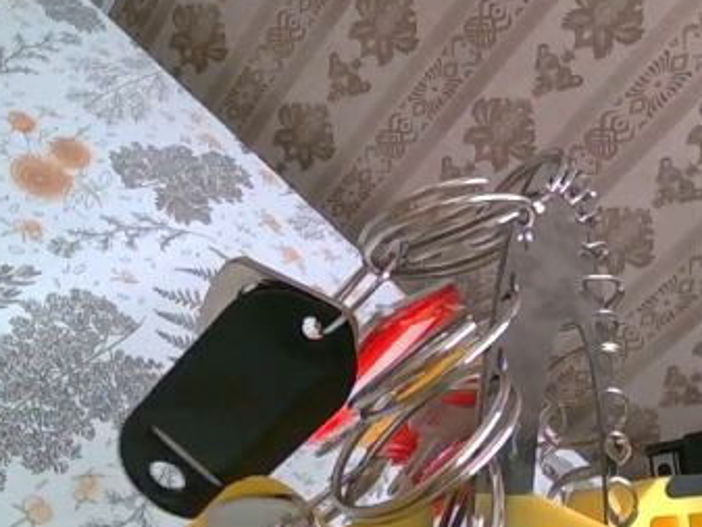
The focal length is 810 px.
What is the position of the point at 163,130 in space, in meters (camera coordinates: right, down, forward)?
(-0.156, -0.113, 0.704)

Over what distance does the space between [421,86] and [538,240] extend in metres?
0.631

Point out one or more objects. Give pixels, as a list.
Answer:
- black tag (236,392)

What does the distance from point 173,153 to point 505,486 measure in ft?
2.077

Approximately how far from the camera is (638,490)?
21.4 centimetres

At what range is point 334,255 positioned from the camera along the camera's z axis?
0.724 meters

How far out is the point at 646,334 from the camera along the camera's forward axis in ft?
2.348

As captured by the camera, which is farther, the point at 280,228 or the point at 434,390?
the point at 280,228

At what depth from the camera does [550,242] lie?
119mm

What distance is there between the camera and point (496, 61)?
2.261ft

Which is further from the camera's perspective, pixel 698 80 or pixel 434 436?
pixel 698 80

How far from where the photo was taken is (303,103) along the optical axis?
0.783 metres

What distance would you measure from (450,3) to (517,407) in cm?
64.5

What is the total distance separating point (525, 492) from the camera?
3.59 inches

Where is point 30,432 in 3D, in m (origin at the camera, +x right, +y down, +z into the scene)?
(-0.167, 0.089, 0.451)

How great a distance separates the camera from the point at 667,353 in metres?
0.714

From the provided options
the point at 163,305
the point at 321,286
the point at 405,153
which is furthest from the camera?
the point at 405,153

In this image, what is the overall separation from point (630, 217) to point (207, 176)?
1.193ft
